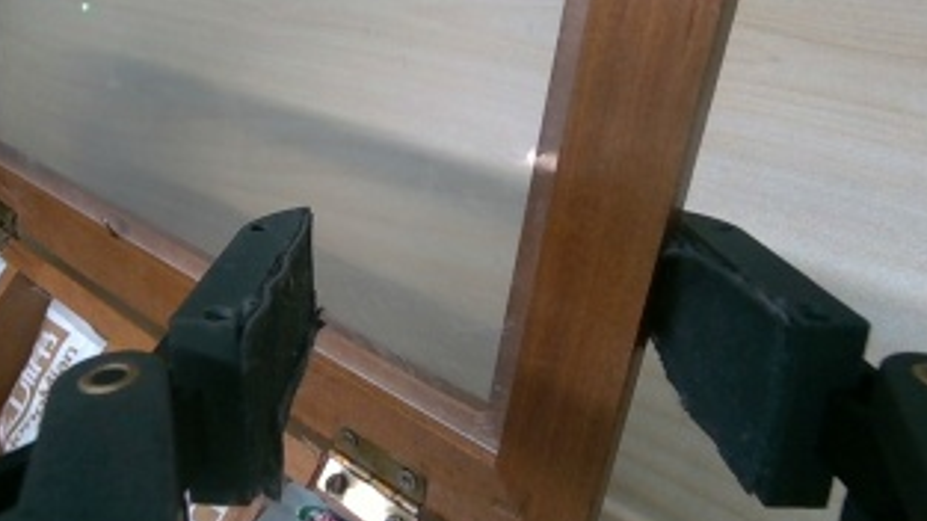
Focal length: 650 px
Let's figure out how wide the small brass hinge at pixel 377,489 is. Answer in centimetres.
roughly 1.4 cm

